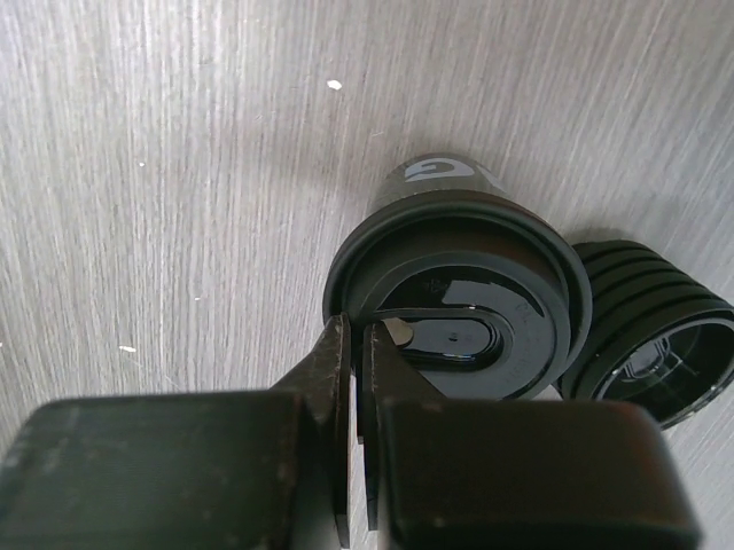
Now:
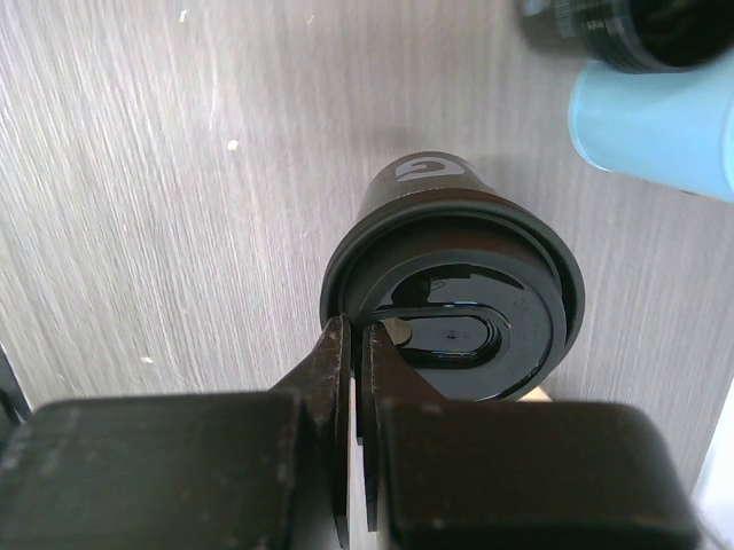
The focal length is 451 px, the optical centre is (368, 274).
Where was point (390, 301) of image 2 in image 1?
moved
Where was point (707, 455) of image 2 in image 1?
out of view
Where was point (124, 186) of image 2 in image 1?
[155, 104]
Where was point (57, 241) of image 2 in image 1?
[34, 160]
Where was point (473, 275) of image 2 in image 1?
moved
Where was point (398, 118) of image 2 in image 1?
[570, 113]
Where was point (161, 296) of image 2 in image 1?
[169, 272]
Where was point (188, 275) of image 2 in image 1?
[215, 254]
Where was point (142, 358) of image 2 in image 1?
[123, 346]
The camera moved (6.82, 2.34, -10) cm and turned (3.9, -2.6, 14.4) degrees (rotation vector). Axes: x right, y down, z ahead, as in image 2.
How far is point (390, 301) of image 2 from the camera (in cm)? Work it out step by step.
In image 1: it moved, so can't triangulate
Estimated depth ≈ 13.5 cm
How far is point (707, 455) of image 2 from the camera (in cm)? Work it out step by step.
In image 1: out of view, so can't triangulate
Estimated depth ≈ 56.4 cm
